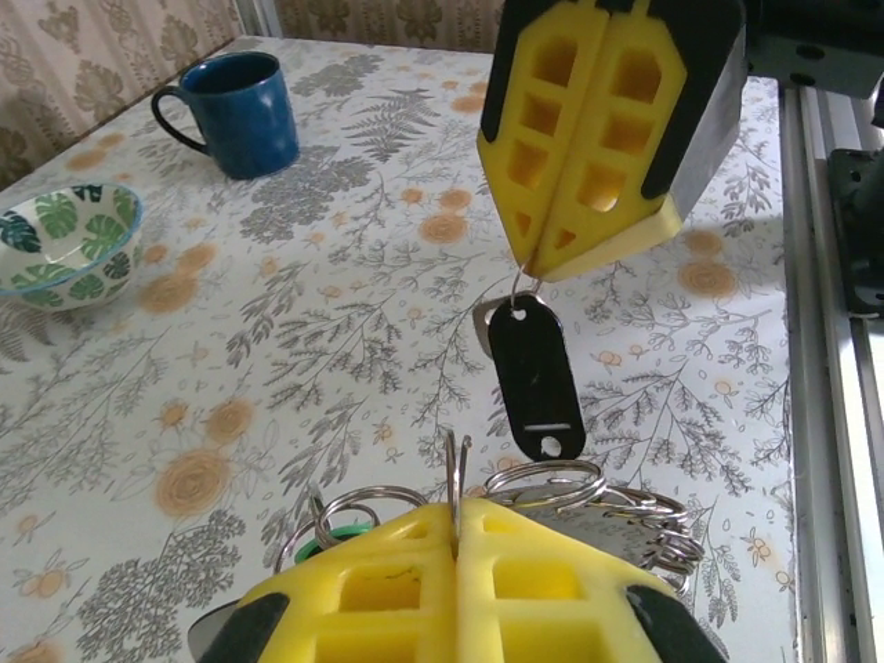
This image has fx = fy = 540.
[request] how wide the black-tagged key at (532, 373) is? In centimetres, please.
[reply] 2.0 centimetres.
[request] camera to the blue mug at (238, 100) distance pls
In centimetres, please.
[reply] 44.8 centimetres.
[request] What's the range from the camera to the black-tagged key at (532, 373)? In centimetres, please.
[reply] 14.7 centimetres.
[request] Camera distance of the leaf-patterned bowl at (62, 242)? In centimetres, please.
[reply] 42.5 centimetres.
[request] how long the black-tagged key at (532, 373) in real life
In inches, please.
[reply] 1.9 inches.
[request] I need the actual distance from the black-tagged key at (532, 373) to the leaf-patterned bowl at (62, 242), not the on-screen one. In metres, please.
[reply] 0.439 metres.
